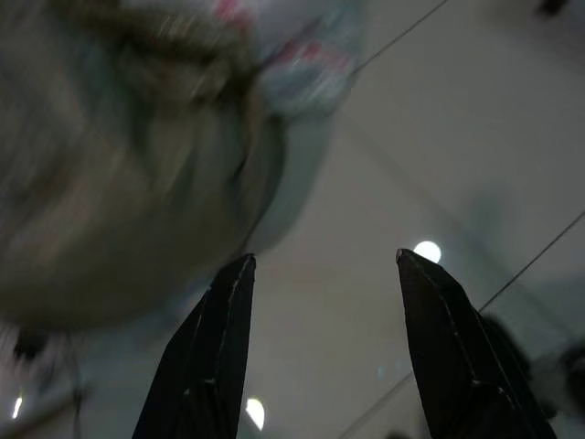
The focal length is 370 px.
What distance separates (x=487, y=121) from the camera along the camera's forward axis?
85.7cm

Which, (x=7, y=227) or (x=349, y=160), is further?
(x=349, y=160)

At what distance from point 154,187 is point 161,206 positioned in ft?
0.10

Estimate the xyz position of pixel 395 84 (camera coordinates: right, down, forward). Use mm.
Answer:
(239, -327, 894)

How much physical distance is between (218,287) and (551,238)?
861 millimetres

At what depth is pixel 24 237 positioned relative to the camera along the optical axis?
462mm

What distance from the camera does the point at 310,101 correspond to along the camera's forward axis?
87.4 centimetres

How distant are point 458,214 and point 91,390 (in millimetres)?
886

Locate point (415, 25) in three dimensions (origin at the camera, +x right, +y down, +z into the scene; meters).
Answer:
(0.300, -0.491, 0.931)

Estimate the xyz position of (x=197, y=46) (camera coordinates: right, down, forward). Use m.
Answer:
(-0.135, -0.240, 0.511)

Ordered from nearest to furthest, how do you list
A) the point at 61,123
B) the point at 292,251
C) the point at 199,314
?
the point at 199,314, the point at 61,123, the point at 292,251

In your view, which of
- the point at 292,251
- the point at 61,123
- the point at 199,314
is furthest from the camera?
the point at 292,251

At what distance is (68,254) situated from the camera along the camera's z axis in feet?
1.59

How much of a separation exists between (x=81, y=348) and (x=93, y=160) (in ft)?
1.91

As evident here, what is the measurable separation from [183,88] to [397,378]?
2.018ft

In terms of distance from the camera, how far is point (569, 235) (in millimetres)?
758

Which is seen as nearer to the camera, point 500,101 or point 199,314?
point 199,314

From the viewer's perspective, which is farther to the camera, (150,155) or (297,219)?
(297,219)

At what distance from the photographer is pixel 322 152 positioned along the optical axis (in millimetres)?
874

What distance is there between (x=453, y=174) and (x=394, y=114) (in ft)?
0.64

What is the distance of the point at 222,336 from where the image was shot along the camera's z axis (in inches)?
2.94

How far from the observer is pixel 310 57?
833 millimetres

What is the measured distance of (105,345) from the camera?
2.754ft
